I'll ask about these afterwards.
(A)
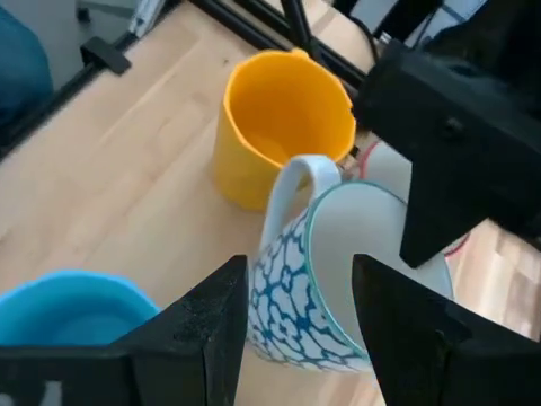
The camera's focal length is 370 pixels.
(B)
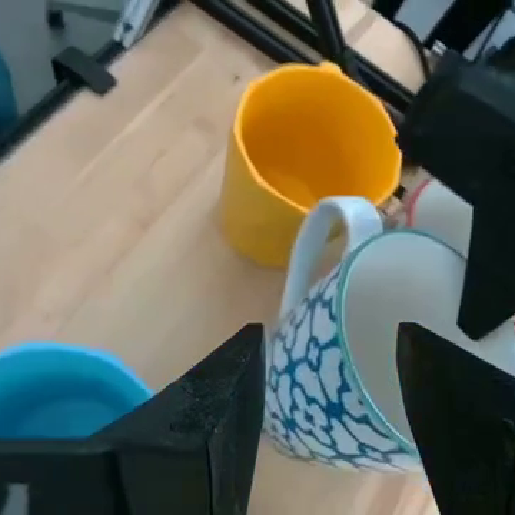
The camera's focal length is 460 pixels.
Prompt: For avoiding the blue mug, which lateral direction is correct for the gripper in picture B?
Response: Right.

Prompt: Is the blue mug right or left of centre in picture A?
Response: Left.

